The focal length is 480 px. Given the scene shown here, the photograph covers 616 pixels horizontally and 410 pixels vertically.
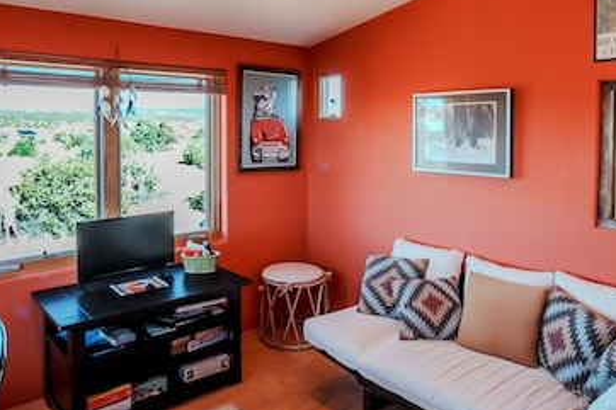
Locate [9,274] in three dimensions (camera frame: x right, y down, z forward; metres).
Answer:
(-1.70, 0.38, 2.81)

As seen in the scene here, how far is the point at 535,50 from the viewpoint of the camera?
2514 mm

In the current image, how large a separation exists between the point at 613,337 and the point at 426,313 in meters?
0.90

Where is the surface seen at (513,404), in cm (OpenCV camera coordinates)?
(87, 83, 215)

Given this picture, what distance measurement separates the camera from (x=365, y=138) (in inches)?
140

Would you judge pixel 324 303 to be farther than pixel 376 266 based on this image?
Yes

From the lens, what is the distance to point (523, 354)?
98.1 inches

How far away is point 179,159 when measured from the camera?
3.47m

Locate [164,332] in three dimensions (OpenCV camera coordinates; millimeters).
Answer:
(-804, 694, 2796)

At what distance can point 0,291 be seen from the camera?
2.75 metres

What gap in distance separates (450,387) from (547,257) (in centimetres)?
91

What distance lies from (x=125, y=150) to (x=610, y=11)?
9.55 feet

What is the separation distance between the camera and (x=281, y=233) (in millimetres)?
3992

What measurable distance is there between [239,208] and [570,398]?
7.84 ft

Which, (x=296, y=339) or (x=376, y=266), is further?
(x=296, y=339)

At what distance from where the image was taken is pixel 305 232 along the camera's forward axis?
416 cm

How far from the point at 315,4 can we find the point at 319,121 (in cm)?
111

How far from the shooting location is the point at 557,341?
7.76 ft

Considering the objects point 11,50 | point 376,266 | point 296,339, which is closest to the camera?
point 11,50

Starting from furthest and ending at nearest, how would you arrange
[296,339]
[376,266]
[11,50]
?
[296,339] > [376,266] > [11,50]

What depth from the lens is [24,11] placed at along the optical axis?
2599 millimetres

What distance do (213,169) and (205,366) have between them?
1385 mm

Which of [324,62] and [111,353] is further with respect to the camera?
[324,62]
